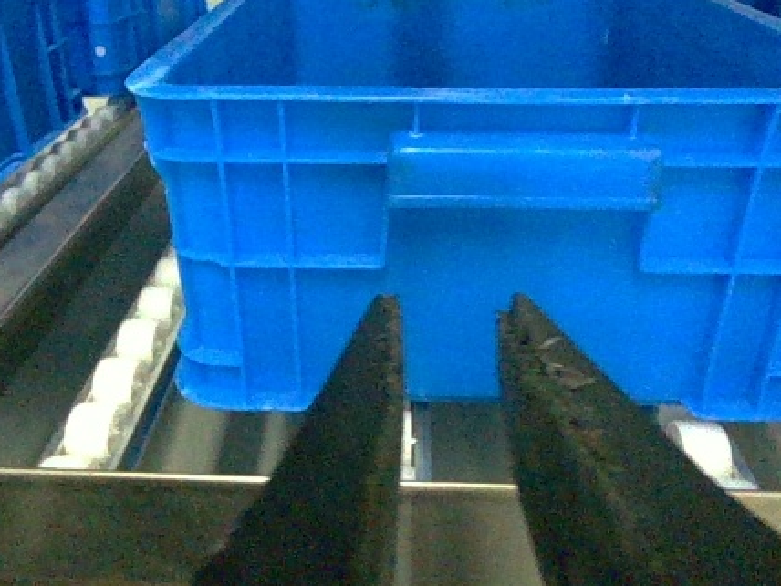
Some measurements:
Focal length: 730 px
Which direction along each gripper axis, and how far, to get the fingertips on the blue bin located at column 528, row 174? Right: 51 mm, down: 63 mm, forward: 163 mm.
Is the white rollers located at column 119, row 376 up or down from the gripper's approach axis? Down.
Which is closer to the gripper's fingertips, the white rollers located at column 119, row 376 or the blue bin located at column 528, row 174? The blue bin.
